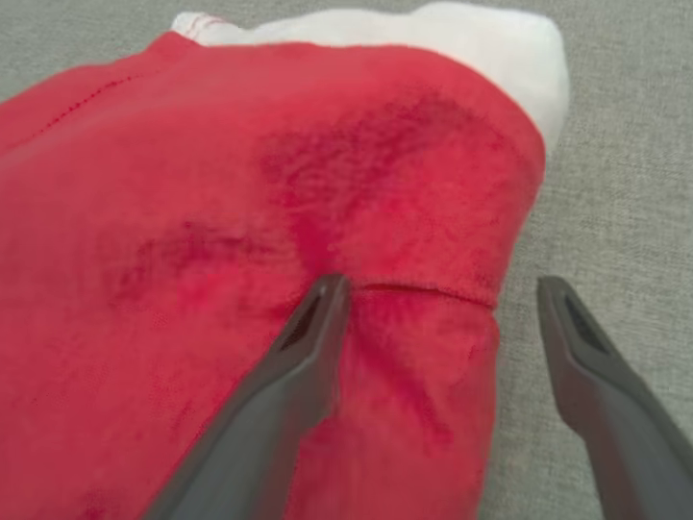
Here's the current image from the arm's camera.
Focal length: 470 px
- Tell me if pixel (637, 208) is nearer to the camera than 0.3 m.
Options: Yes | No
- Yes
- need distance pixel (637, 208) to pixel (650, 159)
Options: 0.020 m | 0.010 m | 0.005 m | 0.002 m
- 0.020 m
- Work out how far pixel (46, 109) is from pixel (139, 14).
Options: 0.064 m | 0.120 m
- 0.120 m
- need distance pixel (618, 469) to pixel (603, 264)
Options: 0.050 m | 0.074 m
- 0.074 m
